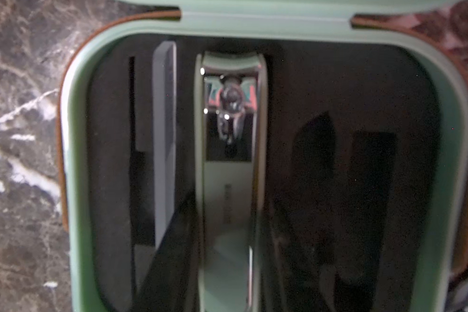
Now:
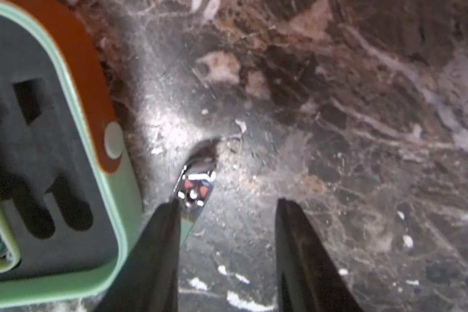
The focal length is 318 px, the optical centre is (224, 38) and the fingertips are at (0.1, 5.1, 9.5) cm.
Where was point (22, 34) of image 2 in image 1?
[423, 85]
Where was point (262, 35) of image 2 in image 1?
out of view
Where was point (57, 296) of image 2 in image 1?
out of view
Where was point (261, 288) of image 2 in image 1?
out of view
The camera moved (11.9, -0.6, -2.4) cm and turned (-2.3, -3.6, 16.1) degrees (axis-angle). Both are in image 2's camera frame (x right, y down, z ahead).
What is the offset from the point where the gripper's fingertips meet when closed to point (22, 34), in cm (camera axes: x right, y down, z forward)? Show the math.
Match in image 1: (423, 85)
Lens distortion: small
Without the rotation = (423, 85) rotated by (2.3, 3.6, -16.1) degrees = (455, 12)
Shift in x = 455 − 22 = 433 px
Pixels from centre = 455 − 224 = 231 px
Depth = (focal length × move right − pixels from centre × move ahead) ÷ shift = (318 × 11.9 − 231 × (-2.4)) ÷ 433 = (3784.2 − (-554.4)) ÷ 433 = 4338.6 ÷ 433 = 10.0 cm
Right of the camera = (x − centre x) × depth ÷ focal length = (22 − 224) × 10.0 ÷ 318 = -6.4 cm
Down from the camera = (y − centre y) × depth ÷ focal length = (34 − 38) × 10.0 ÷ 318 = -0.1 cm
From the fingertips = (right, down, depth) − fingertips = (-6.4, -0.1, 10.0) − (0.1, 5.1, 9.5) = (-6.5, -5.2, 0.5) cm
Between the fingers? no
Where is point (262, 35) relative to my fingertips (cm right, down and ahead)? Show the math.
Match in image 1: out of view, so can't triangulate
Depth by eye ≈ 11.0 cm
Right of the camera = (x − centre x) × depth ÷ focal length = (262 − 224) × 11.0 ÷ 318 = 1.3 cm
Down from the camera = (y − centre y) × depth ÷ focal length = (35 − 38) × 11.0 ÷ 318 = -0.1 cm
From the fingertips = (right, down, depth) − fingertips = (1.3, -0.1, 11.0) − (0.1, 5.1, 9.5) = (1.2, -5.2, 1.5) cm
Between the fingers? no
